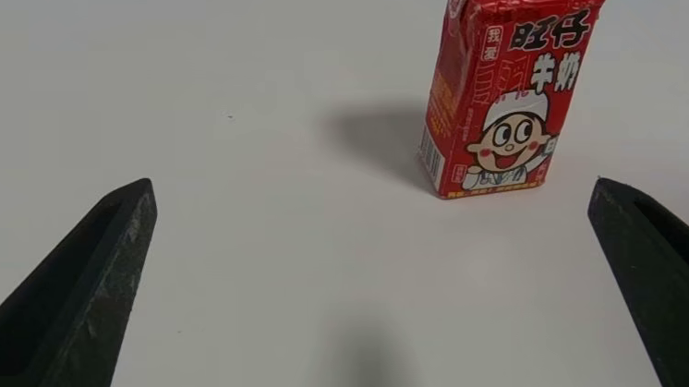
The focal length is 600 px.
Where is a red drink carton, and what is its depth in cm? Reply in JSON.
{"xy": [523, 8], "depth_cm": 19.3}
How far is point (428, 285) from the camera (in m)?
0.22
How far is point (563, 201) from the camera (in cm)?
24.8
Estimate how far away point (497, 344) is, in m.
0.20
